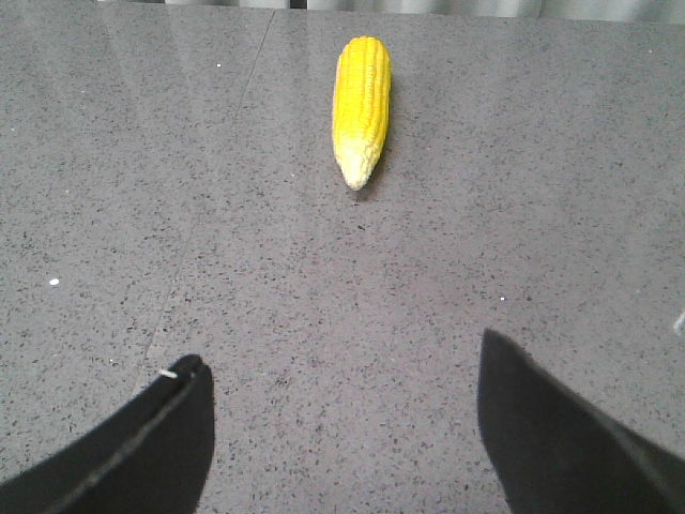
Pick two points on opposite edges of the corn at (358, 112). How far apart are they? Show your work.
True size ~ 4.8 cm
Opposite edges: (331, 112), (389, 114)
Size in pixels = sqrt((389 - 331)**2 + (114 - 112)**2) = 58 px
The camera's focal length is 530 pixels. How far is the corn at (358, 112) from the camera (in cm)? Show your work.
Distance = focal length * true size / size in pixels = 530 * 4.8 / 58 = 43.9 cm
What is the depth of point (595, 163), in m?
0.443
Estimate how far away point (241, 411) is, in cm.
29.4
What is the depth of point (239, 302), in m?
0.344
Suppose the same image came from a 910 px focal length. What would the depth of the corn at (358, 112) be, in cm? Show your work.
Distance = focal length * true size / size in pixels = 910 * 4.8 / 58 = 75.3 cm
